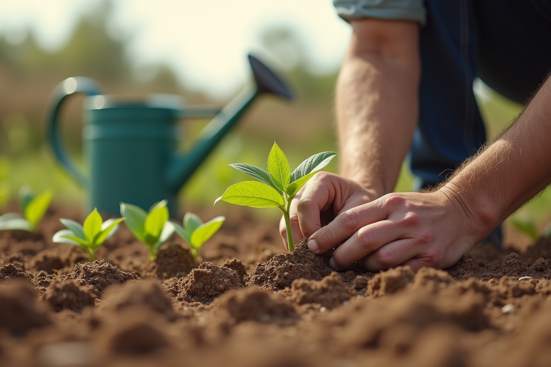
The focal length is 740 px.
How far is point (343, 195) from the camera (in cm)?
76.0
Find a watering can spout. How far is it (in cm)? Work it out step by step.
Pixel: (226, 121)
Endpoints: (168, 184), (273, 72)
Size in the image = √((273 - 168)² + (184 - 72)²) = 154 px
Actual size ≈ 23.2 cm
Depth = focal length × actual size / size in the image = 740 × 23.2 / 154 = 111.5 cm
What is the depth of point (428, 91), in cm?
106.2
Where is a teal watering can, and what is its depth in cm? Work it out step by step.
Pixel: (144, 141)
Endpoints: (61, 164), (291, 98)
Size in the image = √((291 - 61)² + (164 - 98)²) = 239 px
Actual size ≈ 36.1 cm
Depth = focal length × actual size / size in the image = 740 × 36.1 / 239 = 111.8 cm
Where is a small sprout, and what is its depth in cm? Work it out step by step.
Pixel: (275, 184)
Endpoints: (214, 202), (335, 155)
Size in the image = √((335 - 214)² + (202 - 155)²) = 130 px
Actual size ≈ 12.3 cm
Depth = focal length × actual size / size in the image = 740 × 12.3 / 130 = 70.0 cm
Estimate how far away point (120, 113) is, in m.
1.09
